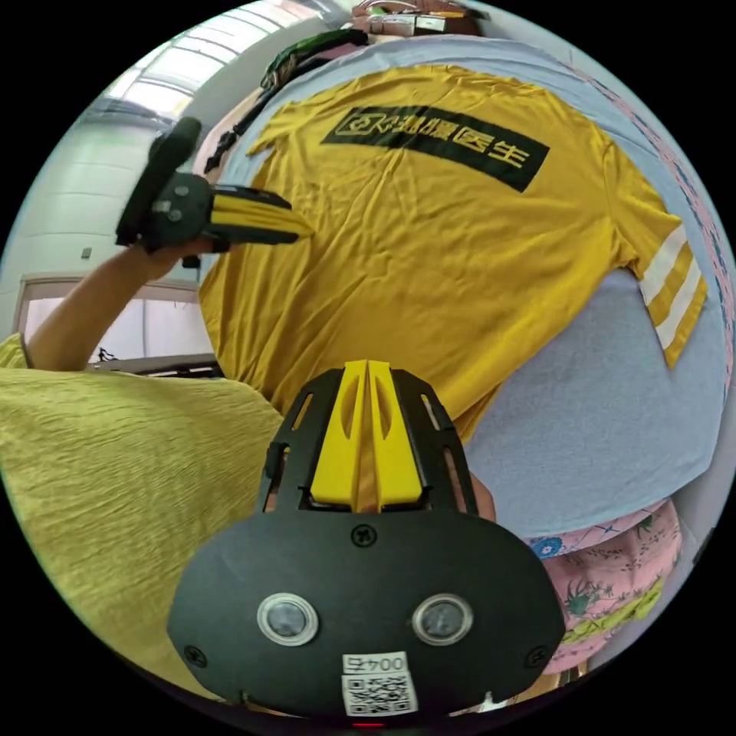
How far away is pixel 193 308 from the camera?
6.586 ft

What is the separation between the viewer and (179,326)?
2.085 meters

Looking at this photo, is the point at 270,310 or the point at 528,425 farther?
the point at 270,310

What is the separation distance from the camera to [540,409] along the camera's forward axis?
0.172 metres

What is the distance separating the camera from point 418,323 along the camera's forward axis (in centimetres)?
21.1

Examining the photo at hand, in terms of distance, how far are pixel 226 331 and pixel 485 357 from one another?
0.407 meters

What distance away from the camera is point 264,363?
0.993ft

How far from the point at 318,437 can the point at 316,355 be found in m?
0.201

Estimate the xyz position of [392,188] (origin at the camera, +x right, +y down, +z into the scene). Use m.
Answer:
(0.027, -0.224, 0.205)

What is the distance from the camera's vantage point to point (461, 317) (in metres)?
0.194

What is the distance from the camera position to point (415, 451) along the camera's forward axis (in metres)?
0.071

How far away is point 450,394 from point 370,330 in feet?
0.356

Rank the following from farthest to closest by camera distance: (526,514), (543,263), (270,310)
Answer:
(270,310) → (526,514) → (543,263)

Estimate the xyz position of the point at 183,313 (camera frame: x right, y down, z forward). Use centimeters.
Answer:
(-240.9, -75.3, 208.2)

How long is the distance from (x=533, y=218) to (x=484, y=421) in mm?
222

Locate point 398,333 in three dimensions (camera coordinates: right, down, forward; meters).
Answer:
(0.030, -0.041, 0.221)

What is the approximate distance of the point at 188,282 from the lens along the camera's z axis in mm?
1778

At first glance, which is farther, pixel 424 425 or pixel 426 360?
pixel 426 360

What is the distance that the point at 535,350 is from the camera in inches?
6.60

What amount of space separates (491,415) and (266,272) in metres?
0.361

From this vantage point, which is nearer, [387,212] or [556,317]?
[556,317]

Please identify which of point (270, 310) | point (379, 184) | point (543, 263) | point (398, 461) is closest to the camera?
point (398, 461)
